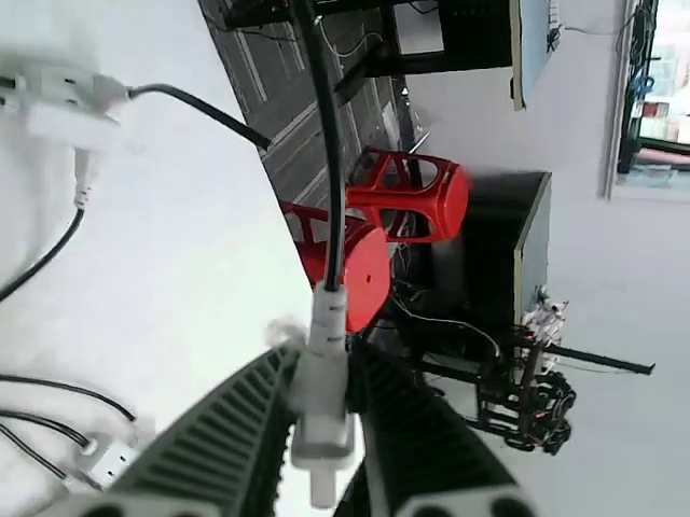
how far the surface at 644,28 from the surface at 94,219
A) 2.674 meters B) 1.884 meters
B)
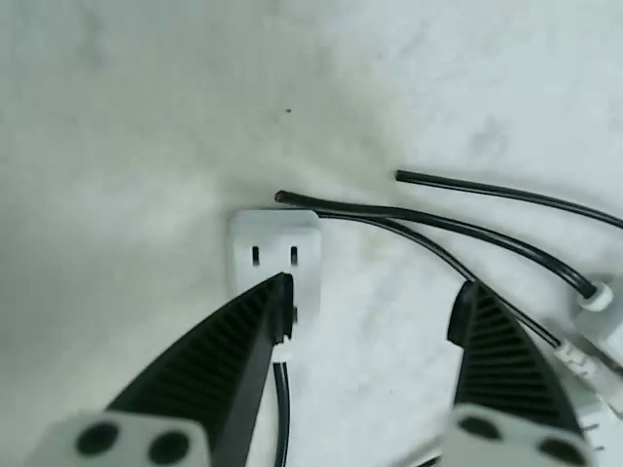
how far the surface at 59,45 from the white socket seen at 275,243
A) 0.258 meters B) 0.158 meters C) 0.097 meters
C)
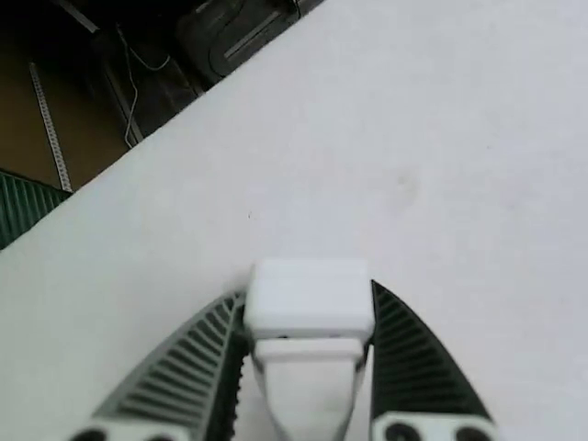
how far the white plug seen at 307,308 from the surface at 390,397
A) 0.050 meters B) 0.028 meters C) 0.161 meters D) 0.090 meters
B)
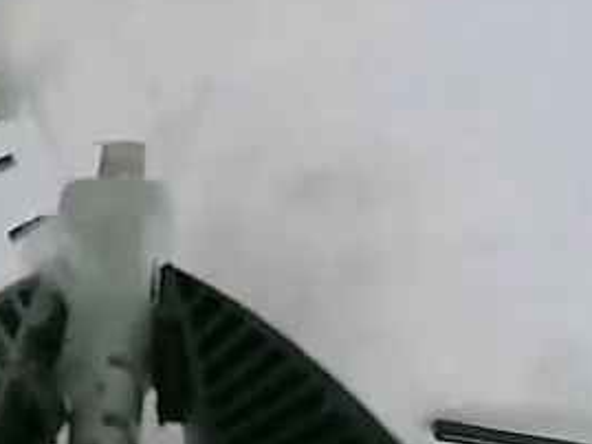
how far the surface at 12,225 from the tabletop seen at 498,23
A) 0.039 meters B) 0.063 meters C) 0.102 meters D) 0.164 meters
C)
